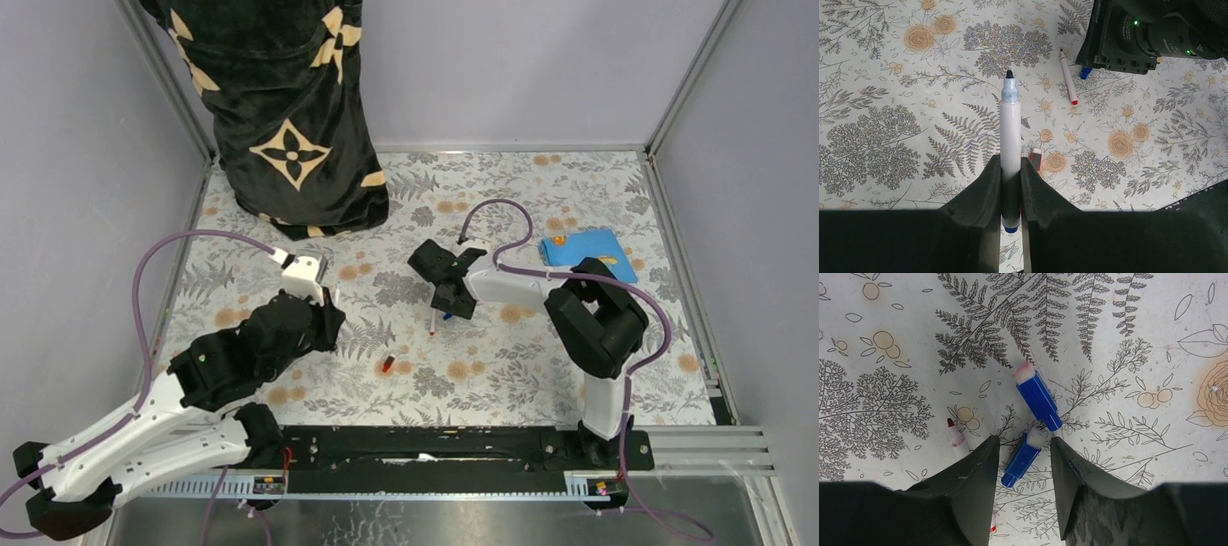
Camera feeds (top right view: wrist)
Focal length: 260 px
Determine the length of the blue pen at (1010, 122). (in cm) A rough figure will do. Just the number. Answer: 7
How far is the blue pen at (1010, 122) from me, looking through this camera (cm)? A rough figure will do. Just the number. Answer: 11
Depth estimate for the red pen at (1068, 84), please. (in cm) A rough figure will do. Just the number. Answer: 39
